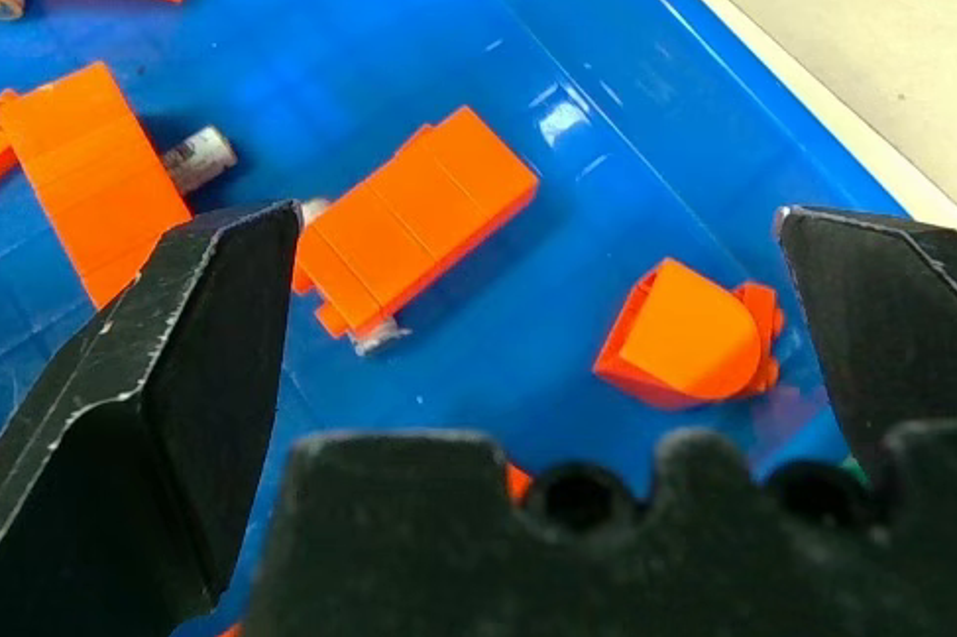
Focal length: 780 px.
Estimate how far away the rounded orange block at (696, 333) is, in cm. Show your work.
Physical size ≈ 3.2 cm
Endpoints: (675, 406), (712, 280)
Size in pixels = √((712 - 675)² + (406 - 280)²) = 131 px
Distance = focal length · physical size / size in pixels = 780 · 3.2 / 131 = 19.1 cm
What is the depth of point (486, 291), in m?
0.213
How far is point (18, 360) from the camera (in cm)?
20.0
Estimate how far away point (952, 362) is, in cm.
6.9
